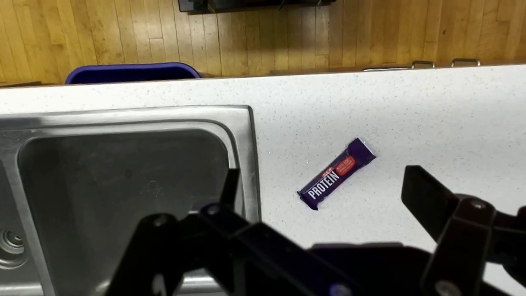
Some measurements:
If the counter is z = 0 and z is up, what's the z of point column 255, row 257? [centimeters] 40.7
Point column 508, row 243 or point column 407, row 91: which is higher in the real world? point column 508, row 243
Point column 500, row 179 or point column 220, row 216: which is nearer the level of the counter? point column 500, row 179
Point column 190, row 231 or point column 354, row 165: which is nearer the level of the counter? point column 354, row 165
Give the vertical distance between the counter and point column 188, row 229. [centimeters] 38.1
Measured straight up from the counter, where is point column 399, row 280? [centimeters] 41.3
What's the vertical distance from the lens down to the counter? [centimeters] 48.0
